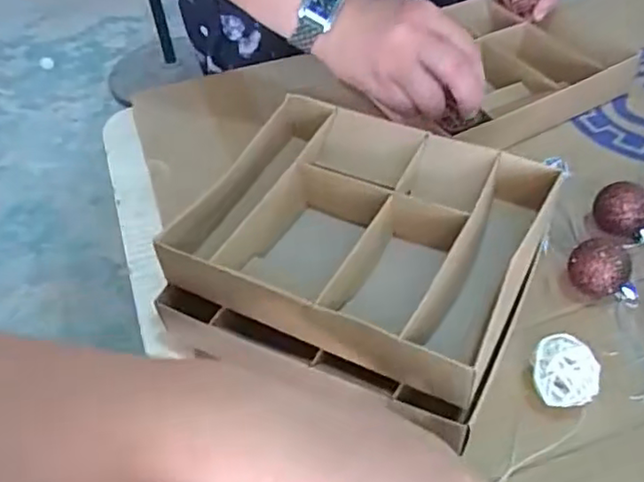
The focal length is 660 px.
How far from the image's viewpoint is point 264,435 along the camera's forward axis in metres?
0.25

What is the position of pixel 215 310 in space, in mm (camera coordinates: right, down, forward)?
(-67, 44, 410)

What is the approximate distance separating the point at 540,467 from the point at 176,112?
1.494 feet

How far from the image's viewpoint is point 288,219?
0.44 meters

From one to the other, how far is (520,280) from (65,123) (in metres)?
1.82

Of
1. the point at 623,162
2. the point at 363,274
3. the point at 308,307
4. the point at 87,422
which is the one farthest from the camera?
the point at 623,162

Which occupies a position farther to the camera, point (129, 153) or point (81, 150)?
point (81, 150)

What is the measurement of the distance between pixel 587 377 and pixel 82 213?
146.8 centimetres

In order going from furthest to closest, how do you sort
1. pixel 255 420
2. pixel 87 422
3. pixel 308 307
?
pixel 308 307 > pixel 87 422 > pixel 255 420

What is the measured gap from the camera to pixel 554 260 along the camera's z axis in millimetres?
464

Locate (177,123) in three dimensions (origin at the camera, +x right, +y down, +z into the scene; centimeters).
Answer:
(-13.9, -11.3, 63.0)

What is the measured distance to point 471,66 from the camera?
455 millimetres

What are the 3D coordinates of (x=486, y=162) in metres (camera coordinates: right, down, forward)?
(0.108, -0.051, 0.429)

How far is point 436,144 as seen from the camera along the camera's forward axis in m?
0.44

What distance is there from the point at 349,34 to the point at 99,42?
1.98 meters

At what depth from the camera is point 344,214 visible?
439mm

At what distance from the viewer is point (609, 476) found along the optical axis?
1.173ft

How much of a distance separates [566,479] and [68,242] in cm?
143.4

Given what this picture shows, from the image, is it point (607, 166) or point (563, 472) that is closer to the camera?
point (563, 472)

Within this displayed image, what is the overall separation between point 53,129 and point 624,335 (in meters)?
1.84

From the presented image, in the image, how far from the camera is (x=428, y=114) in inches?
19.18

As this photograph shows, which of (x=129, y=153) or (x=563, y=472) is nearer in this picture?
(x=563, y=472)

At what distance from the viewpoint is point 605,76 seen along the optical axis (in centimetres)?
54.6
